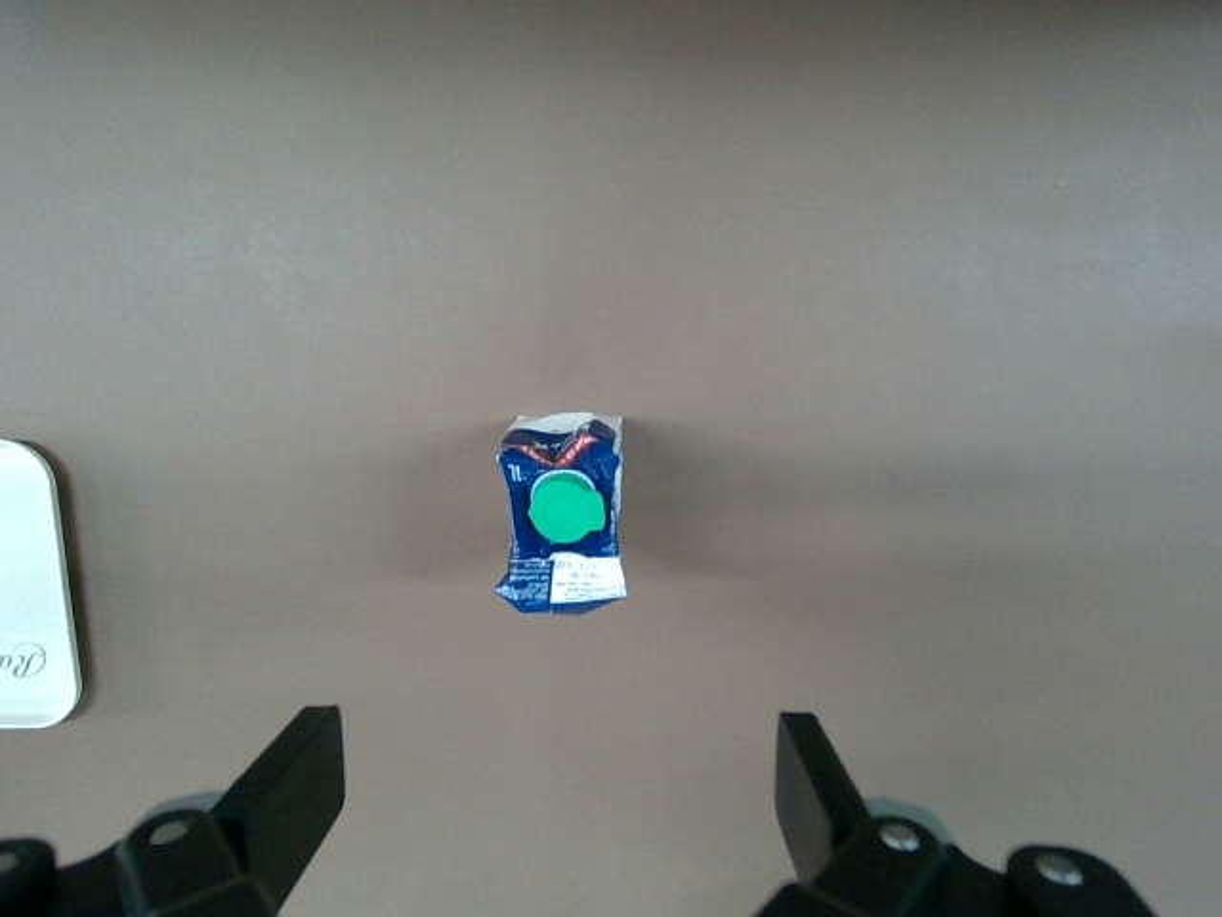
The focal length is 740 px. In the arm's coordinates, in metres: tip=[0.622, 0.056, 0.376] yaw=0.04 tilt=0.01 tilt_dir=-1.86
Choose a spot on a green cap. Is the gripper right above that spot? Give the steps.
Green cap: pixel (566, 511)
Spot straight below the gripper: (590, 538)
Error right in the image ≈ -0.011 m
Error up in the image ≈ 0.014 m
Image right, in the arm's axes = (cos(yaw), sin(yaw)) = (cos(0.04), sin(0.04)) = (0.999, 0.040)
Image up, in the arm's axes = (-sin(yaw), cos(yaw)) = (-0.040, 0.999)
Move = error right × image right + error up × image up = -0.011 × (0.999, 0.040) + 0.014 × (-0.040, 0.999) = (-0.012, 0.014) m
Target = tip + move = (0.622, 0.056) + (-0.012, 0.014) = (0.610, 0.070) m
Distance to move = √((-0.012)² + 0.014²) = 0.018 m
Lined up (within 0.02 m)? 0.018 < 0.02, so yes
